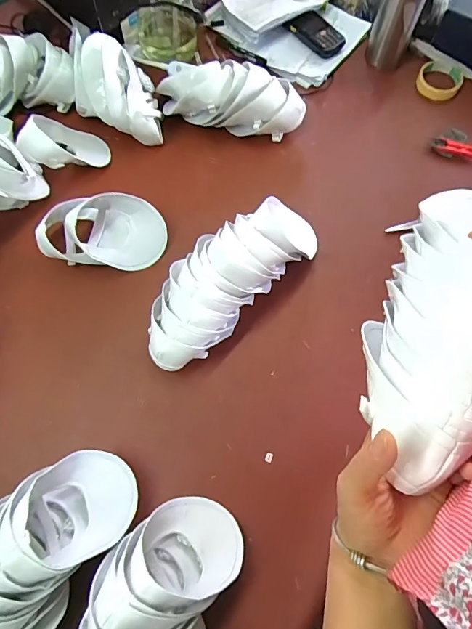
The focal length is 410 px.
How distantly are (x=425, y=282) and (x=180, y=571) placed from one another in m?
0.45

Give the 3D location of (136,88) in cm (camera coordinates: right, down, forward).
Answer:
(-17.3, -39.4, 72.2)

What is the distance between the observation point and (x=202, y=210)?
2.478ft

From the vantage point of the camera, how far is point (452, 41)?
0.81m

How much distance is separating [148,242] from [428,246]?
0.48 m

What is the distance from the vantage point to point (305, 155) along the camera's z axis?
800 millimetres

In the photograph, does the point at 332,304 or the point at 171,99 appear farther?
the point at 171,99

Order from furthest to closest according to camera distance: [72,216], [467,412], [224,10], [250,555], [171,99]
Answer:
[224,10]
[171,99]
[72,216]
[250,555]
[467,412]

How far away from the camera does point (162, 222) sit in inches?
27.64

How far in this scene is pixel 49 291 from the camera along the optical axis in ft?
2.27

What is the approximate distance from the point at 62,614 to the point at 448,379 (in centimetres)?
50.7

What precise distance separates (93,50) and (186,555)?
805 mm

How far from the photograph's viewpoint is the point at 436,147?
2.553 feet

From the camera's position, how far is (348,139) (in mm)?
815

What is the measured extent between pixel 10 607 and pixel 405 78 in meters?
1.08

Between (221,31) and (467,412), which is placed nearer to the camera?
(467,412)

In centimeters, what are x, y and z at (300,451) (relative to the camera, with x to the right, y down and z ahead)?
(9.5, 20.1, 60.8)

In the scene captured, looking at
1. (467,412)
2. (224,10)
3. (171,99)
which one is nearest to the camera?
(467,412)

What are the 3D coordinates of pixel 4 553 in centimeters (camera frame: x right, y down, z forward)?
(-25.2, 26.0, 45.0)

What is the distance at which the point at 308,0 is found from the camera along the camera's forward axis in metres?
0.86

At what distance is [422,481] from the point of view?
0.942 feet

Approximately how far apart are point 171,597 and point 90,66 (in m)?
0.80
